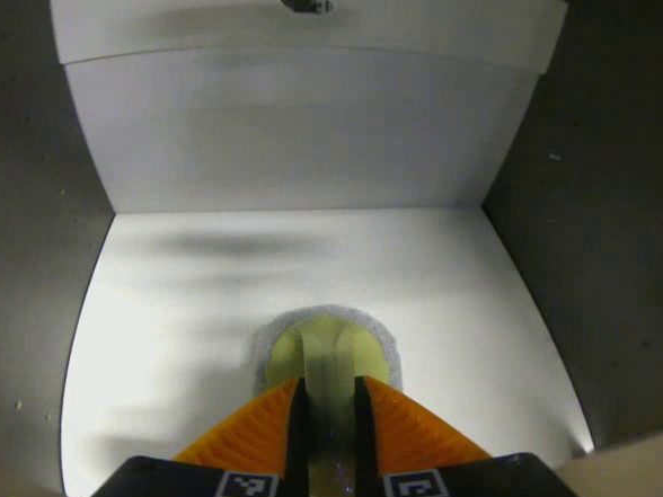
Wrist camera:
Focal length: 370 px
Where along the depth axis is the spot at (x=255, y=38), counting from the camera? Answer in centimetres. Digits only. 18.8
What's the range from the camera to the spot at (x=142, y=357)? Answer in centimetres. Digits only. 21.7
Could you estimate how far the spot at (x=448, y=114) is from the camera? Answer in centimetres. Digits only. 25.8
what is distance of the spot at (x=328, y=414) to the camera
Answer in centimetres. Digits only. 12.5
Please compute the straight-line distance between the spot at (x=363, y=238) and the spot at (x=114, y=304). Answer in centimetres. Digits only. 22.1
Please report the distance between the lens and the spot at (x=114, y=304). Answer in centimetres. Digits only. 23.6
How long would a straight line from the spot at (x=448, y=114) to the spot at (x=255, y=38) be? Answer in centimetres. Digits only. 16.2
